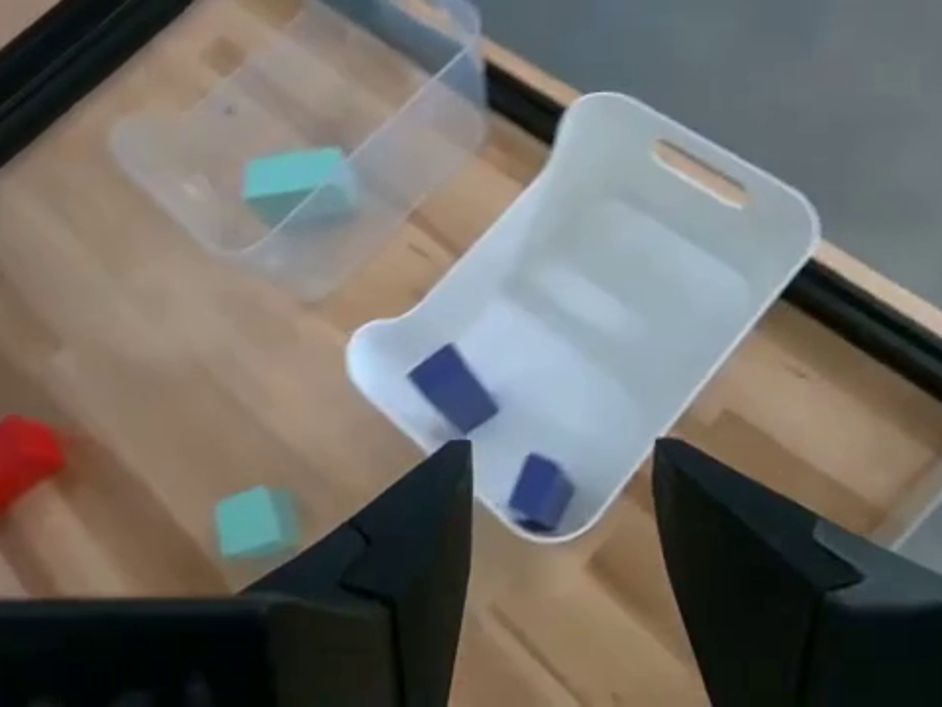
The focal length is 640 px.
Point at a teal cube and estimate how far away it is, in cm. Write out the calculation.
Position in the image: (256, 517)
Edge pixels: (250, 490), (263, 555)
Span in the image = sqrt((263 - 250)**2 + (555 - 490)**2) = 66 px
Real span ~ 3.4 cm
Distance from the camera = focal length * real span / span in the image = 640 * 3.4 / 66 = 33.0 cm
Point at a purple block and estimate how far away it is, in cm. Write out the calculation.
Position in the image: (444, 380)
Edge pixels: (434, 406), (473, 376)
Span in the image = sqrt((473 - 434)**2 + (406 - 376)**2) = 49 px
Real span ~ 2.3 cm
Distance from the camera = focal length * real span / span in the image = 640 * 2.3 / 49 = 30.0 cm
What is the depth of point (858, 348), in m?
0.339
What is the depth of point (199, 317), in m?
0.407
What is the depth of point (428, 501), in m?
0.081
